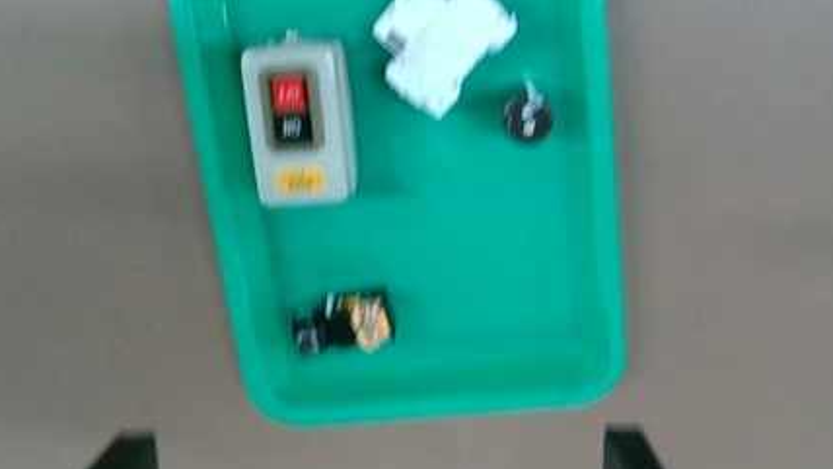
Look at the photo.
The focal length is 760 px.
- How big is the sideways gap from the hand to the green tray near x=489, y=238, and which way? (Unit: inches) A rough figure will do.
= right: 2
